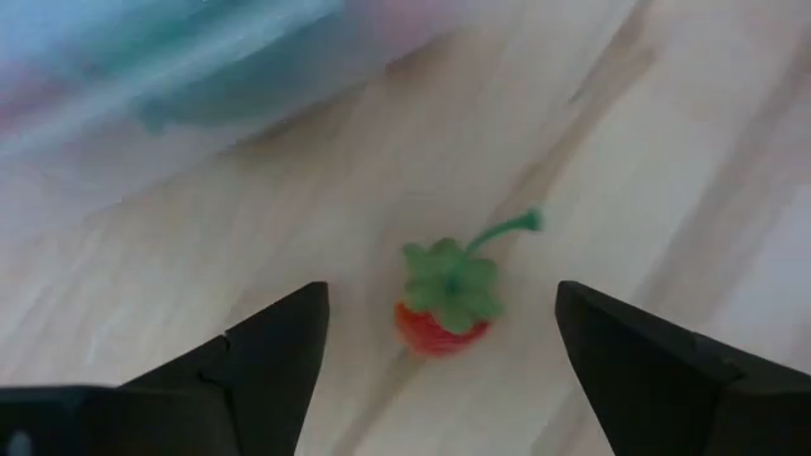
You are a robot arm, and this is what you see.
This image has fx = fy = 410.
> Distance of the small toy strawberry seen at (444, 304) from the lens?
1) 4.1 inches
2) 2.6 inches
1
